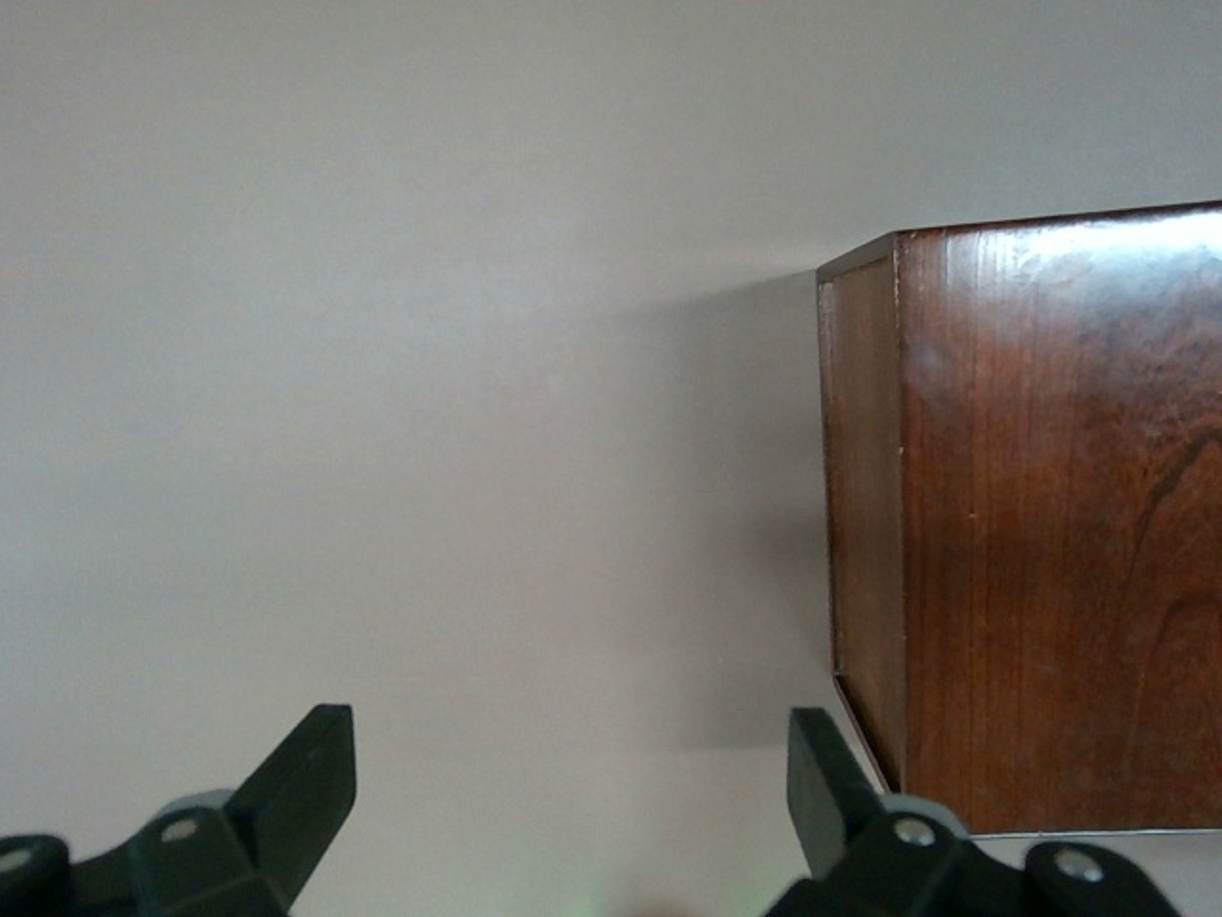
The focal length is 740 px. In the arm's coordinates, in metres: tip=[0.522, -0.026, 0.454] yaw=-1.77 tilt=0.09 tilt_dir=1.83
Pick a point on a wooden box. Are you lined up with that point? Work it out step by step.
Wooden box: pixel (1024, 371)
Spot straight below the gripper: (650, 470)
Gap right in the picture ≈ 0.202 m
Gap up in the picture ≈ 0.077 m
Picture right, in the arm's axes = (cos(yaw), sin(yaw)) = (cos(-1.77), sin(-1.77)) = (-0.198, -0.980)
Picture up, in the arm's axes = (-sin(yaw), cos(yaw)) = (0.980, -0.198)
Move = gap right × picture right + gap up × picture up = 0.202 × (-0.198, -0.980) + 0.077 × (0.980, -0.198) = (0.035, -0.213) m
Goal = tip + move = (0.522, -0.026) + (0.035, -0.213) = (0.557, -0.239) m
Distance to move = √(0.035² + (-0.213)²) = 0.216 m
Lined up (within 0.02 m)? 0.216 ≥ 0.02, so no
